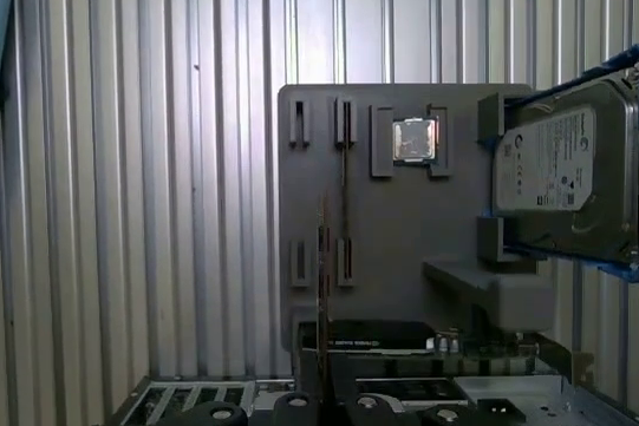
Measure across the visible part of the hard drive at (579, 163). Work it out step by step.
Physical size ~ 9.8 cm
Endpoints: (577, 256), (581, 85)
Apparent size = sqrt((581 - 577)**2 + (256 - 85)**2) = 171 px
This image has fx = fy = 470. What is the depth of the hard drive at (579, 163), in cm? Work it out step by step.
Depth = focal length * physical size / apparent size = 470 * 9.8 / 171 = 26.9 cm
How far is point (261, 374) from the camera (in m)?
0.387
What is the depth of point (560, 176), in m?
0.281
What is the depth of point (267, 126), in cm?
37.7
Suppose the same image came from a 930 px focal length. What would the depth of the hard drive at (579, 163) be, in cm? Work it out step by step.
Depth = focal length * physical size / apparent size = 930 * 9.8 / 171 = 53.3 cm
